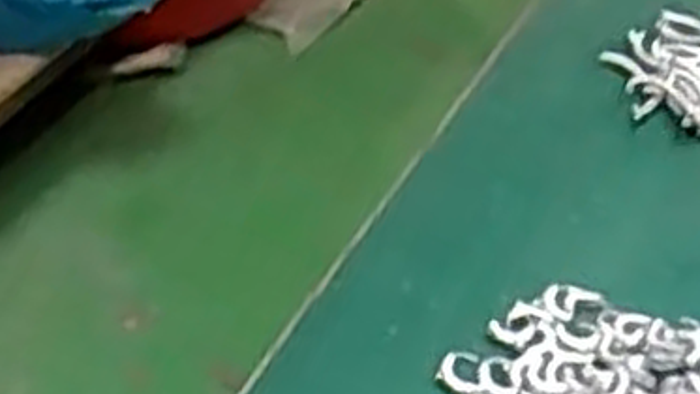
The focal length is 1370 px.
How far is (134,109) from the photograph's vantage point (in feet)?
5.114

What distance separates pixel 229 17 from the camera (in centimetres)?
168.8

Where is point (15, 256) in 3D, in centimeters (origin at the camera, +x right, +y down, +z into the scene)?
(-33.6, 6.0, 135.9)

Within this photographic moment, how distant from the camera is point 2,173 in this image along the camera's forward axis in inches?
56.92

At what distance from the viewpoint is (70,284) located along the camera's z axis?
1.360 m

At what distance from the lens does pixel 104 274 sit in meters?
1.382

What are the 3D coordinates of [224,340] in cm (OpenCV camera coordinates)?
(-12.7, 14.4, 138.0)

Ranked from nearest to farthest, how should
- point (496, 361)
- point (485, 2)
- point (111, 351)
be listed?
point (496, 361), point (111, 351), point (485, 2)

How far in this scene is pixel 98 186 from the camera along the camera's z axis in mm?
1454

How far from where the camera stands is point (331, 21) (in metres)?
1.667

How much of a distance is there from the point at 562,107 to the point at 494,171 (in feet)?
0.147

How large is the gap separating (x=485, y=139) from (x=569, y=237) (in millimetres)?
53

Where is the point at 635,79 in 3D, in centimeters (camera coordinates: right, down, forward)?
(10.4, -4.3, 51.4)

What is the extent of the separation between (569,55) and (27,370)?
874 mm

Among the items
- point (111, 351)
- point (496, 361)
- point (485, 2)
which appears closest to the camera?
point (496, 361)

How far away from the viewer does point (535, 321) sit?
1.397 ft

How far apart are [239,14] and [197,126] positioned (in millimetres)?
175

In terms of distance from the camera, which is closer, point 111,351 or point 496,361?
point 496,361

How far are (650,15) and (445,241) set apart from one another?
0.503 ft

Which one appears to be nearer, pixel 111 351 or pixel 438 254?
pixel 438 254

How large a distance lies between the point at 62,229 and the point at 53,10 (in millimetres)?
261

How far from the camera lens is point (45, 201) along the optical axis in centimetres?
141.9
